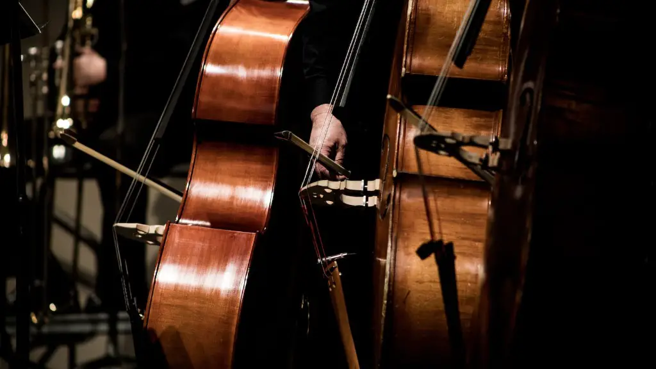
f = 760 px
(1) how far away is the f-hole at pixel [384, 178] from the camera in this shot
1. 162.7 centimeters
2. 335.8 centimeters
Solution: 1.
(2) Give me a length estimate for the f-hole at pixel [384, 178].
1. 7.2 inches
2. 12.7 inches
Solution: 1.
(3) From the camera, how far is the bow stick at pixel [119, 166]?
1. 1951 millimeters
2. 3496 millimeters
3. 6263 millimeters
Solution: 1.
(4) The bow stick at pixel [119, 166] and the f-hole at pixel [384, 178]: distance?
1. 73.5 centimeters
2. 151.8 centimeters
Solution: 1.
